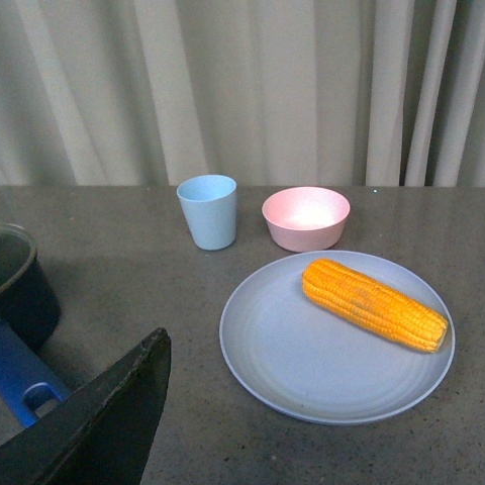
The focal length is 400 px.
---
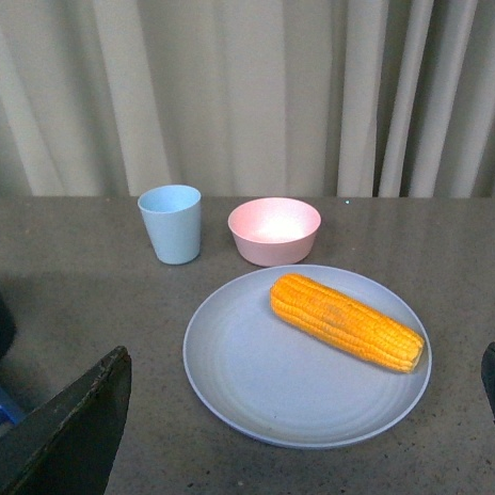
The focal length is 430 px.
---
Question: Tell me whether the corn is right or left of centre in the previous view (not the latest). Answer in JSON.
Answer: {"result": "right"}

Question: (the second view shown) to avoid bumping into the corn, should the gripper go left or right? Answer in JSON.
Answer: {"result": "left"}

